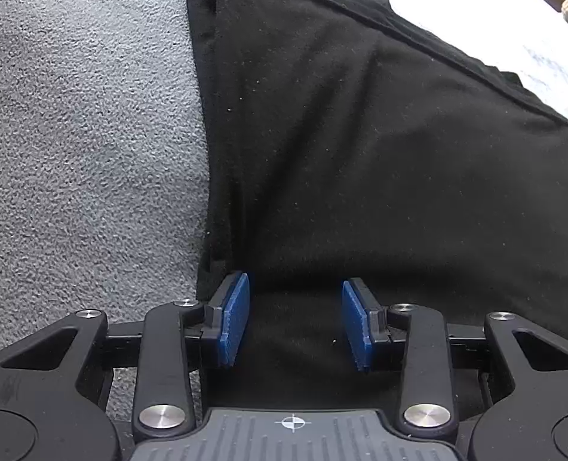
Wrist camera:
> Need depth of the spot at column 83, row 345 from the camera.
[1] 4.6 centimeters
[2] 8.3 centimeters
2
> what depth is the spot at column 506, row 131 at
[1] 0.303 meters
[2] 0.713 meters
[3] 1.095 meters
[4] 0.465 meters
1
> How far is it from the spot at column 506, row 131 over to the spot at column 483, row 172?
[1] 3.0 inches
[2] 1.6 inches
1
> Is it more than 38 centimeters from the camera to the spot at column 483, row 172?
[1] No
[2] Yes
1
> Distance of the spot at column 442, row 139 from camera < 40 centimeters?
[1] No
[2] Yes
2
